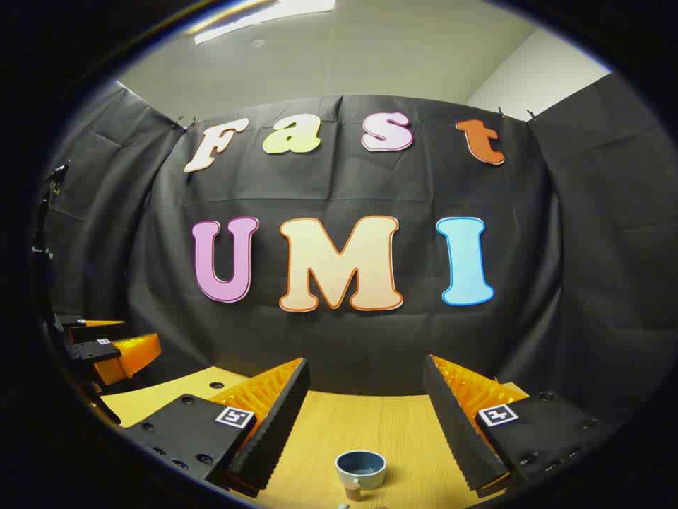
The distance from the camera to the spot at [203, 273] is 65 centimetres.
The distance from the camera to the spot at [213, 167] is 69 centimetres.
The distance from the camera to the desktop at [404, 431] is 37 centimetres.
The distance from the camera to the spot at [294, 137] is 75 centimetres.
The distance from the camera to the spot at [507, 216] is 61 centimetres.
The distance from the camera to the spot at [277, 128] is 75 centimetres.
